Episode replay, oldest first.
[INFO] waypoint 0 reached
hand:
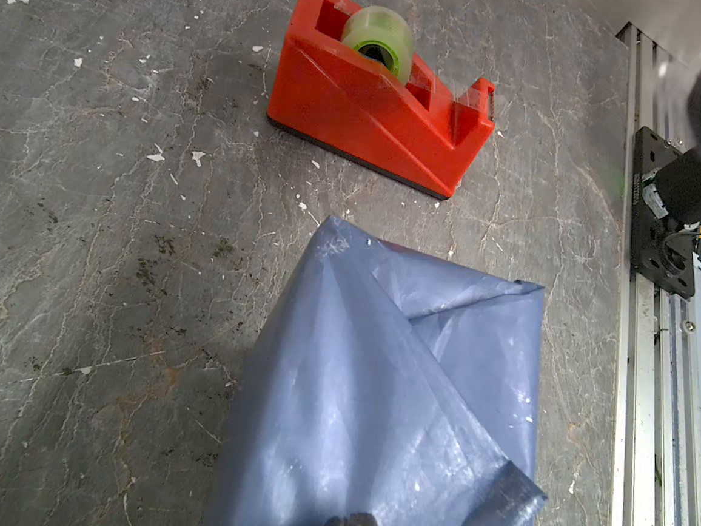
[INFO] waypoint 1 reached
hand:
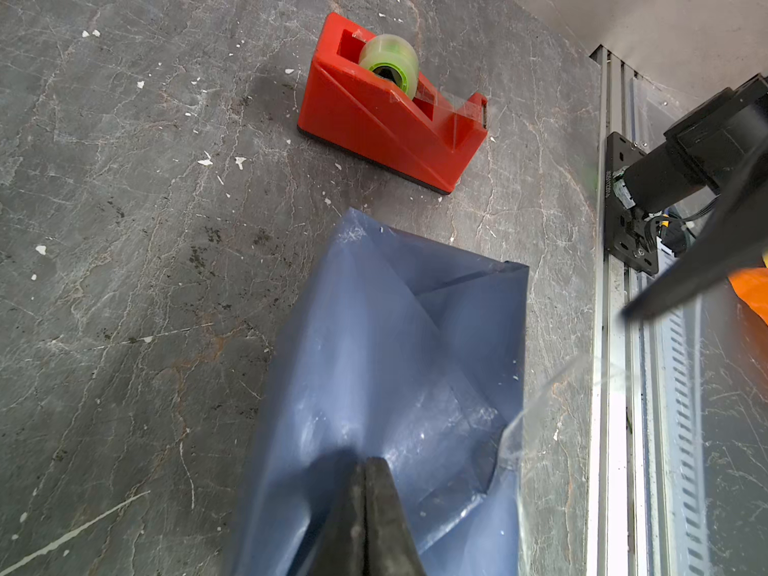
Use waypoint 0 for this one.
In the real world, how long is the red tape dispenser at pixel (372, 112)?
Roughly 14.1 centimetres.
